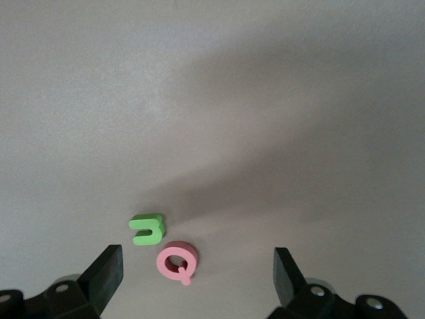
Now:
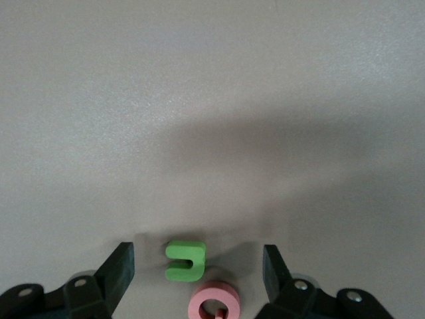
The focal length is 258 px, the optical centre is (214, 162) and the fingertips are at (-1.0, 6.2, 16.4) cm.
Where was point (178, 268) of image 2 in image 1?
[140, 236]
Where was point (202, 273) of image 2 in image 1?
[161, 238]
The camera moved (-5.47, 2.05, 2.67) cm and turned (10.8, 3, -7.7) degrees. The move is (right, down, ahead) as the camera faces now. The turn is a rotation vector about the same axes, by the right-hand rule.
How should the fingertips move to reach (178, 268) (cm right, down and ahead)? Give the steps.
Match in image 1: (140, 236)
Lens distortion: small
Without the rotation = (140, 236) rotated by (-10.8, -3, 7.7) degrees = (105, 281)
Disparity in x = 105 - 178 = -73 px
Pixels from centre = 105 - 214 = -109 px
Depth = (focal length * move right - pixels from centre * move ahead) / disparity = (258 * (-5.47) - (-109) * 2.67) / (-73) = (-1411.26 - (-291.03)) / (-73) = -1120.23 / (-73) = 15.3 cm
Right of the camera = (x - centre x) * depth / focal length = (178 - 214) * 15.3 / 258 = -2.1 cm
Down from the camera = (y - centre y) * depth / focal length = (268 - 162) * 15.3 / 258 = 6.3 cm
Offset = (right, down, depth) - fingertips = (-2.1, 6.3, 15.3) - (-1.0, 6.2, 16.4) = (-1.1, 0.1, -1.1) cm
Would closing now pinch that exact spot? yes
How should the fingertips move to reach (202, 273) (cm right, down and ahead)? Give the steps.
Match in image 1: (161, 238)
Lens distortion: small
Without the rotation = (161, 238) rotated by (-10.8, -3, 7.7) degrees = (128, 286)
Disparity in x = 128 - 202 = -74 px
Pixels from centre = 128 - 214 = -86 px
Depth = (focal length * move right - pixels from centre * move ahead) / disparity = (258 * (-5.47) - (-86) * 2.67) / (-74) = (-1411.26 - (-229.62)) / (-74) = -1181.64 / (-74) = 16.0 cm
Right of the camera = (x - centre x) * depth / focal length = (202 - 214) * 16.0 / 258 = -0.7 cm
Down from the camera = (y - centre y) * depth / focal length = (273 - 162) * 16.0 / 258 = 6.9 cm
Offset = (right, down, depth) - fingertips = (-0.7, 6.9, 16.0) - (-1.0, 6.2, 16.4) = (0.3, 0.7, -0.4) cm
Would closing now pinch that exact spot? yes
